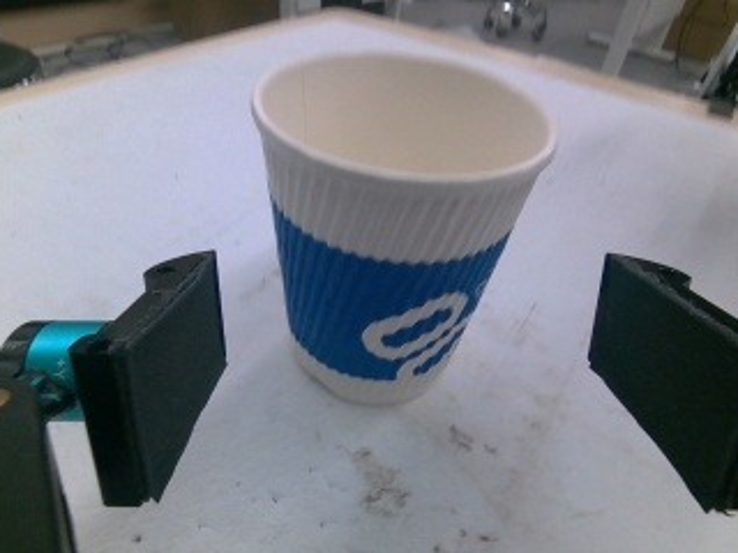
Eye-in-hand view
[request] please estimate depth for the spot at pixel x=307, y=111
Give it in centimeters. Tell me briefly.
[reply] Seen from the camera, the spot at pixel x=307, y=111 lies at a depth of 14.8 cm.
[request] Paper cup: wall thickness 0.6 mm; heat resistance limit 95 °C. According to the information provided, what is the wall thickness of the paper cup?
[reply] The wall thickness of the paper cup is stated as 0.6 mm.
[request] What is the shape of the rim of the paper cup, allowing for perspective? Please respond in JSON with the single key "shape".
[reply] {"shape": "circular"}
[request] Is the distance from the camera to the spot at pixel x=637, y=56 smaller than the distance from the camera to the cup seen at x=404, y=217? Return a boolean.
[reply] false
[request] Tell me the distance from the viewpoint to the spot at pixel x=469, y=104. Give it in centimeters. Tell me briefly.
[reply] The depth of the spot at pixel x=469, y=104 is 15.1 cm.
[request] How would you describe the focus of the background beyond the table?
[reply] Blurred and out of focus.
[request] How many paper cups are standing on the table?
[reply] There is one paper cup standing on the table.
